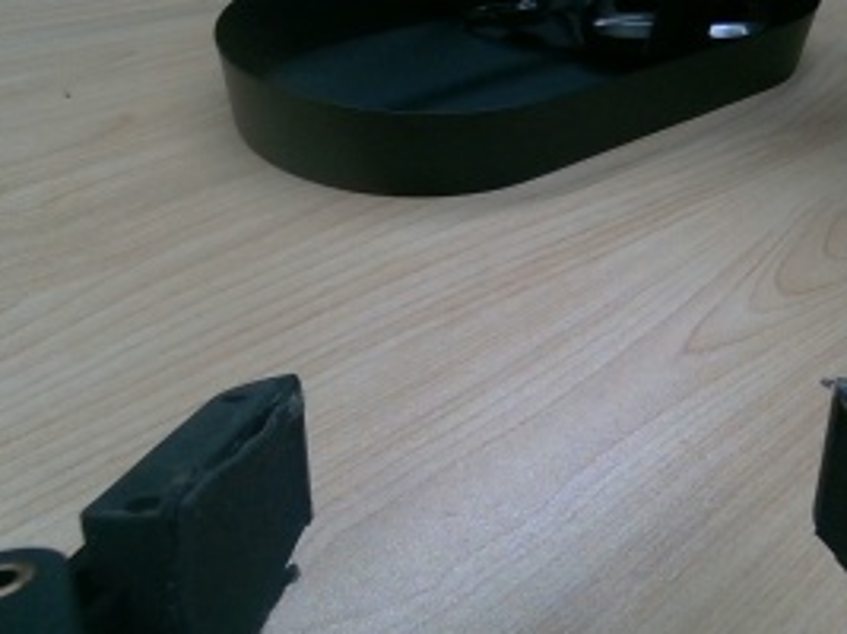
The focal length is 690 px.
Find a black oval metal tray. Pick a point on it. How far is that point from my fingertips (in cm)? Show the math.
Where the fingertips would meet: pixel (557, 423), depth ≈ 11.4 cm
Black oval metal tray: pixel (461, 131), depth ≈ 23.2 cm
Forward = object depth - fingertip depth = 23.2 - 11.4 = 11.8 cm
Right of the fingertips ≈ -2.2 cm
Down from the fingertips ≈ -9.1 cm
Total distance = sqrt(forward^2 + right^2 + down^2) = sqrt(11.8^2 + (-2.2)^2 + (-9.1)^2) = 15.1 cm
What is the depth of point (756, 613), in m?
0.144
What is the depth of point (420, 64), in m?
0.318
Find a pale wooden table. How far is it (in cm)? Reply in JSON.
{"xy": [572, 331], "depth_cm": 20.3}
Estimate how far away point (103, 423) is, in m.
0.171
